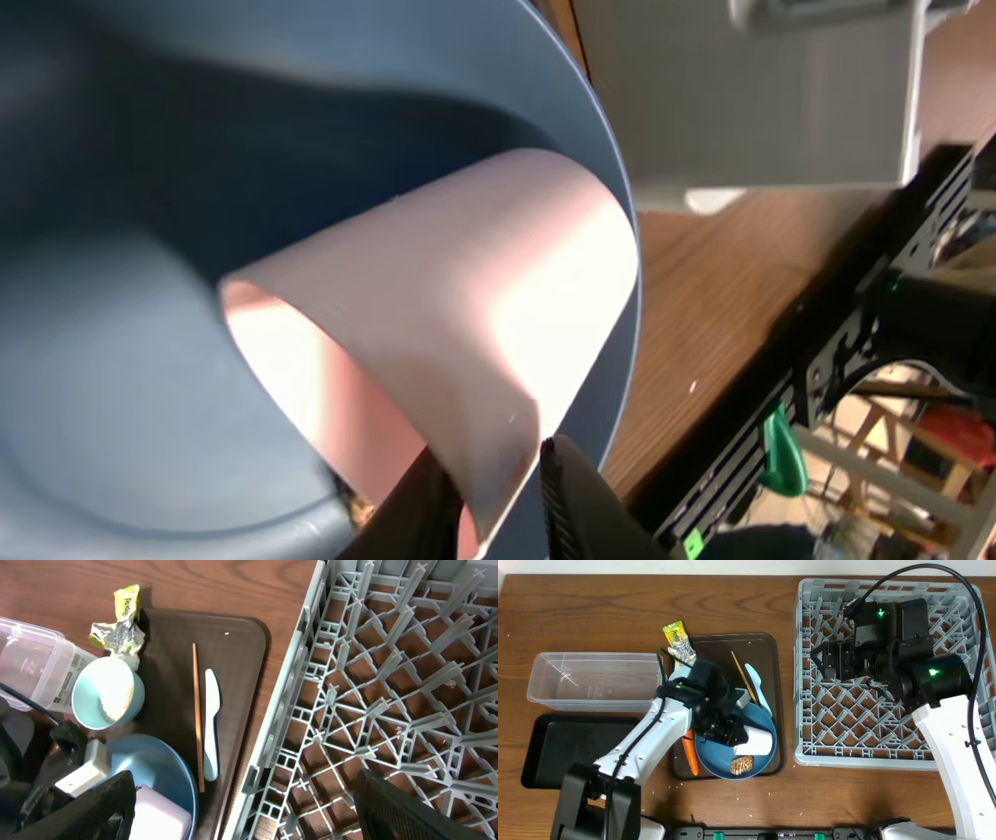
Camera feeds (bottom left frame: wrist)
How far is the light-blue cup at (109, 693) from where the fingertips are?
43.2 centimetres
